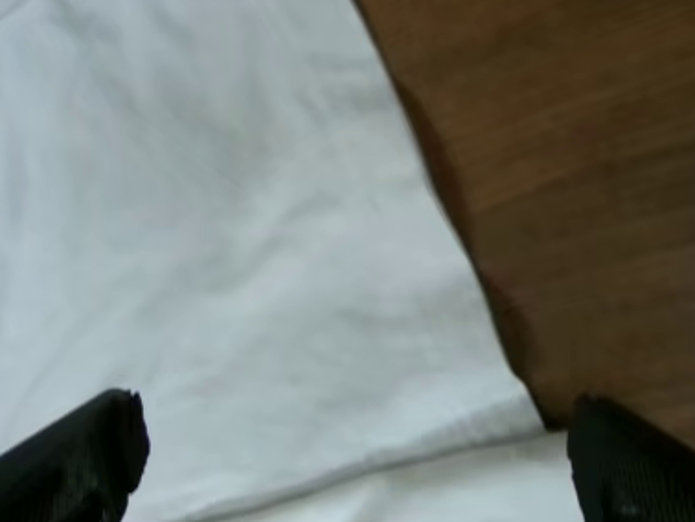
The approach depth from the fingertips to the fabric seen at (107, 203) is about 13.6 centimetres.
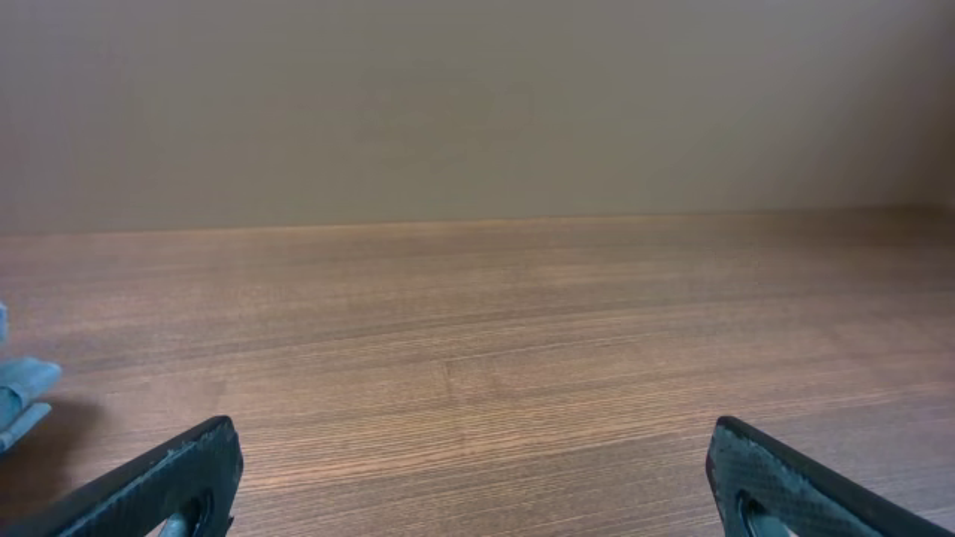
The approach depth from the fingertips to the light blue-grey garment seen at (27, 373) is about 16.1 centimetres.
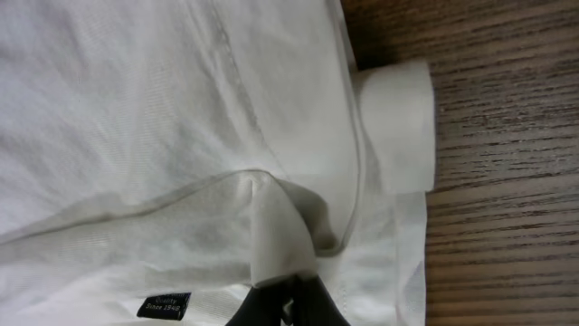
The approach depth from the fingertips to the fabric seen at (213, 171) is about 0.9 centimetres.
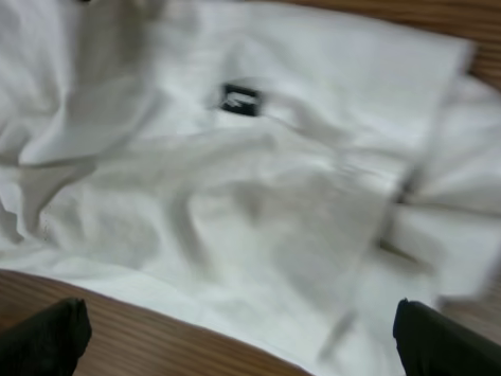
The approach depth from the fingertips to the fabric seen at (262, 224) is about 7.9 centimetres.
